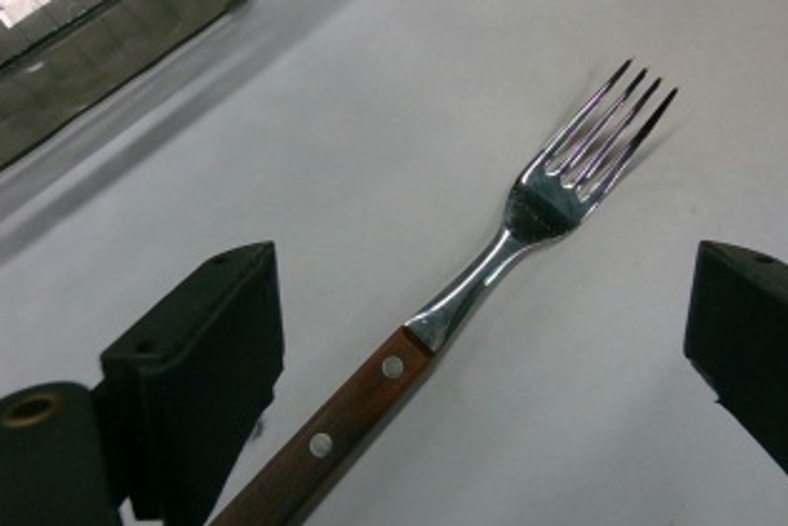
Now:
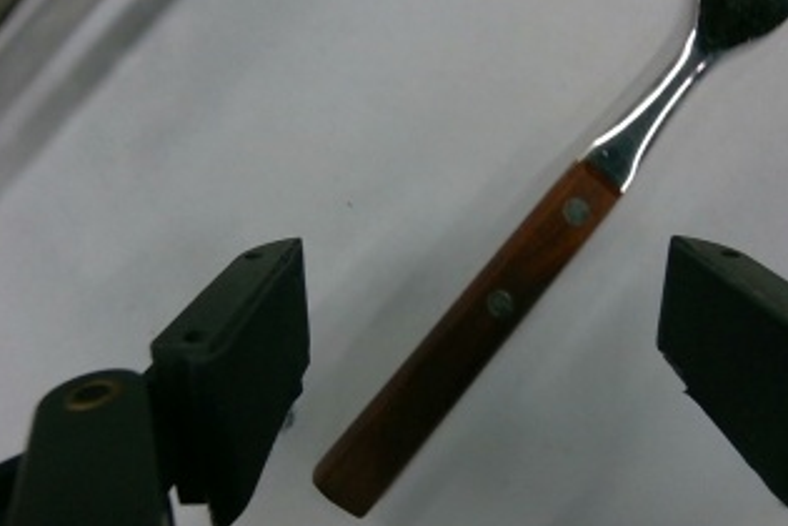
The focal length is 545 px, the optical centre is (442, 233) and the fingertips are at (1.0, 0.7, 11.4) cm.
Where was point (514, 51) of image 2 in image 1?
[362, 238]
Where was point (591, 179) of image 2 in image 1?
[407, 341]
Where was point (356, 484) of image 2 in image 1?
out of view
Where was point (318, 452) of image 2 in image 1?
out of view
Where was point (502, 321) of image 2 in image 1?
[326, 460]
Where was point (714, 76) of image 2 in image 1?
[520, 267]
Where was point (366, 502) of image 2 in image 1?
out of view
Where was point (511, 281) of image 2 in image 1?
[333, 426]
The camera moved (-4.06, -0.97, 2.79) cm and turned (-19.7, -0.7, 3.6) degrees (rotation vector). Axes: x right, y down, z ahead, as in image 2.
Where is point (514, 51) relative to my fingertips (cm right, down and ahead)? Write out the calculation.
In image 1: (362, 238)
Lens distortion: small
With the camera's turn undone = (362, 238) rotated by (19.7, 0.7, -3.6) degrees = (359, 49)
Disparity in x = 359 - 514 = -155 px
Pixels from centre = 359 - 442 = -83 px
Depth = (focal length * move right - pixels from centre * move ahead) / disparity = (545 * (-4.06) - (-83) * 2.79) / (-155) = (-2212.7 - (-231.57)) / (-155) = -1981.13 / (-155) = 12.8 cm
Right of the camera = (x - centre x) * depth / focal length = (514 - 442) * 12.8 / 545 = 1.7 cm
Down from the camera = (y - centre y) * depth / focal length = (51 - 233) * 12.8 / 545 = -4.3 cm
From the fingertips = (right, down, depth) - fingertips = (1.7, -4.3, 12.8) - (1.0, 0.7, 11.4) = (0.7, -5.0, 1.4) cm
Between the fingers? no
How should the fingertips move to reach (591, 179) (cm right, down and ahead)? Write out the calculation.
In image 1: (407, 341)
Lens distortion: small
With the camera's turn undone = (407, 341) rotated by (19.7, 0.7, -3.6) degrees = (415, 154)
Disparity in x = 415 - 591 = -176 px
Pixels from centre = 415 - 442 = -27 px
Depth = (focal length * move right - pixels from centre * move ahead) / disparity = (545 * (-4.06) - (-27) * 2.79) / (-176) = (-2212.7 - (-75.33)) / (-176) = -2137.37 / (-176) = 12.1 cm
Right of the camera = (x - centre x) * depth / focal length = (591 - 442) * 12.1 / 545 = 3.3 cm
Down from the camera = (y - centre y) * depth / focal length = (179 - 233) * 12.1 / 545 = -1.2 cm
From the fingertips = (right, down, depth) - fingertips = (3.3, -1.2, 12.1) - (1.0, 0.7, 11.4) = (2.3, -1.9, 0.7) cm
Between the fingers? maybe
